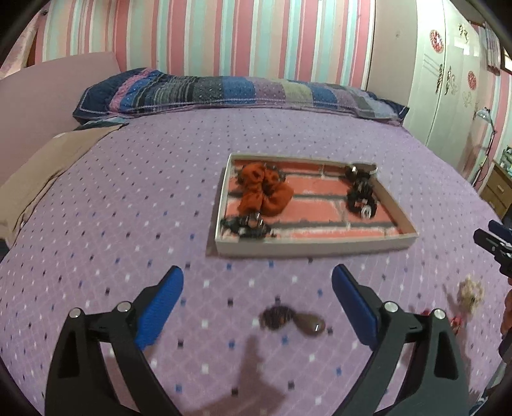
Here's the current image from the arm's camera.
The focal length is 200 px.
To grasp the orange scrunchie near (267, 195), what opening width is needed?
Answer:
7.9cm
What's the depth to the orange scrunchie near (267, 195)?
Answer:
31.5cm
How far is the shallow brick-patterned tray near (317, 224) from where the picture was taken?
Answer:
30.5cm
